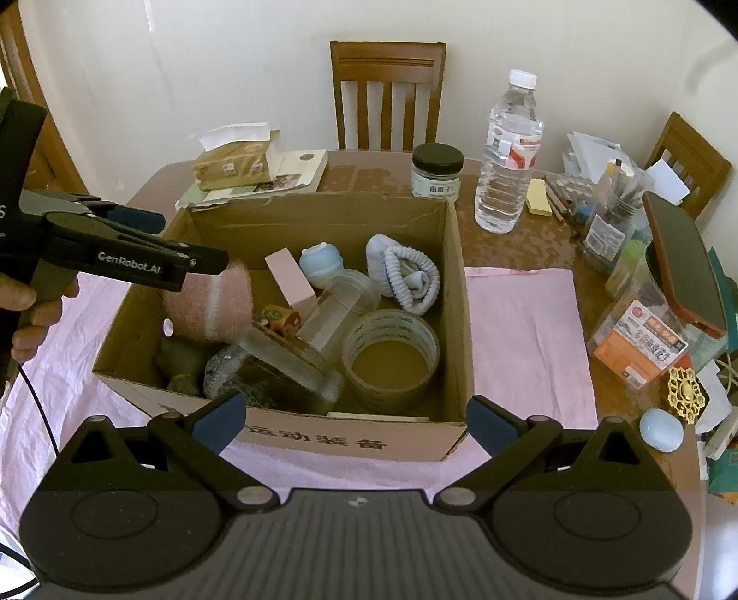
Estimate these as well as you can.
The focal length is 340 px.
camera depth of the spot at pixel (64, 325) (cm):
38.4
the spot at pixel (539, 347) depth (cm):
32.3
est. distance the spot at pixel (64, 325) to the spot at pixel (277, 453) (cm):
40.6
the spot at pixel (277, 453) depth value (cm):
27.9
